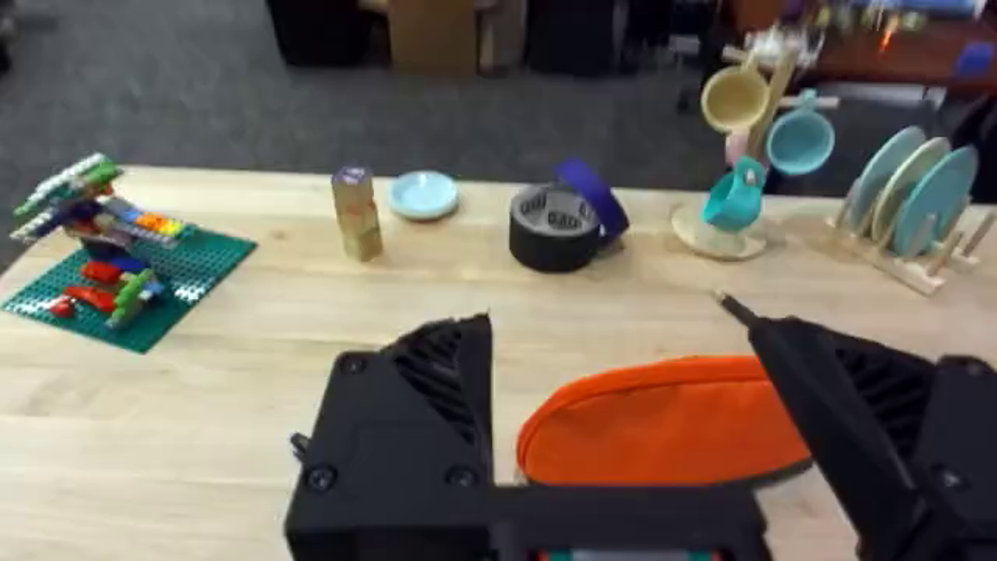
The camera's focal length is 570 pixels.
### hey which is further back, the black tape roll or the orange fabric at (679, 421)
black tape roll

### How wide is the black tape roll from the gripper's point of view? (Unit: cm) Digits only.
8.7

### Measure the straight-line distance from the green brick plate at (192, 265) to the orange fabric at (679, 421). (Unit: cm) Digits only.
47.6

